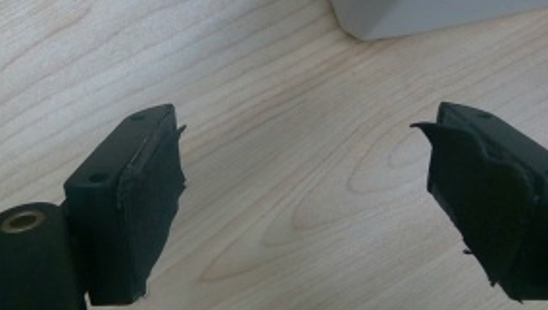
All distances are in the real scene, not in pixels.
Can you estimate how far the point at (x=366, y=216) is from the point at (x=179, y=266)?
=> About 8.5 cm
Is the point at (x=179, y=266) less than 10 cm away from where the picture was taken? Yes or no?
=> No
Please tell me the depth of the point at (x=225, y=6) as seen from the camera.
=> About 18.4 cm
